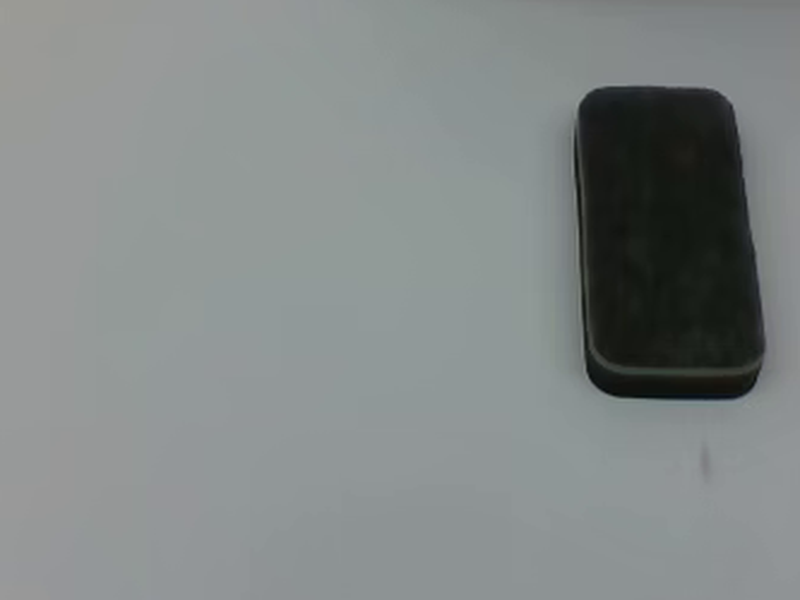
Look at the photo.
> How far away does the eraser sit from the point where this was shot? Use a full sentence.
As far as I can tell, the eraser is 43 centimeters from the camera.
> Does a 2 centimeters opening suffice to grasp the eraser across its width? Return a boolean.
false
